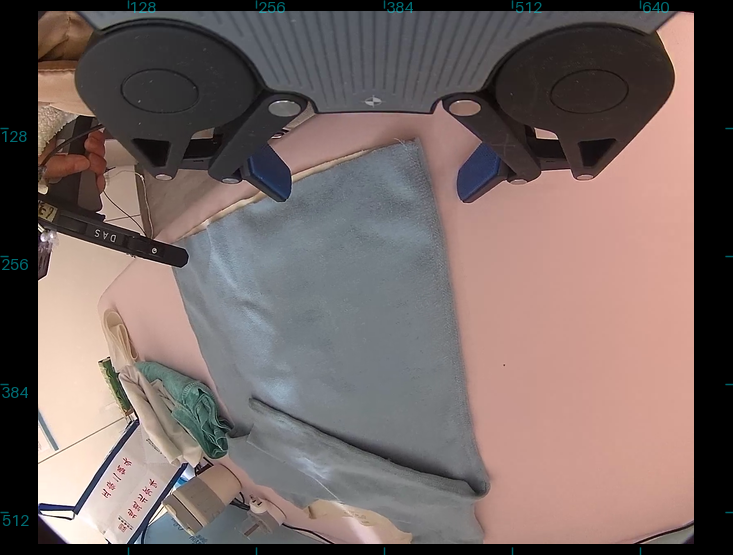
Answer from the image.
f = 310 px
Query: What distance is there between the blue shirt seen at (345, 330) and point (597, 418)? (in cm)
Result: 18.7 centimetres
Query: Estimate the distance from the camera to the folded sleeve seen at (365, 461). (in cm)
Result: 22.1 centimetres
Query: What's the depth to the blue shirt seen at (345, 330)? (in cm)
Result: 20.8 centimetres
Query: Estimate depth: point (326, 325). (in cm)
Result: 21.4 centimetres
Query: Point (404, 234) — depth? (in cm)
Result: 17.3 centimetres
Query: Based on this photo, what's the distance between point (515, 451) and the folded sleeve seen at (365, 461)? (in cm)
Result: 12.1 centimetres
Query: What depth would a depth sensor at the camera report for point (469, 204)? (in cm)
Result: 15.7 centimetres
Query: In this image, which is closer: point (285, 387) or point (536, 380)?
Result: point (536, 380)
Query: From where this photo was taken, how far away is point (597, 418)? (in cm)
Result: 14.5 centimetres
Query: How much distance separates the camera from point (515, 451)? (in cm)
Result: 17.6 centimetres
